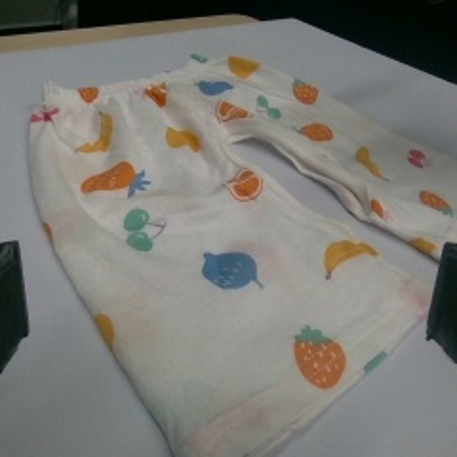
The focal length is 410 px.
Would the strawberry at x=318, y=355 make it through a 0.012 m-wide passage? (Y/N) N.
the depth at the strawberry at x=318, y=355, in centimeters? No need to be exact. 18 cm.
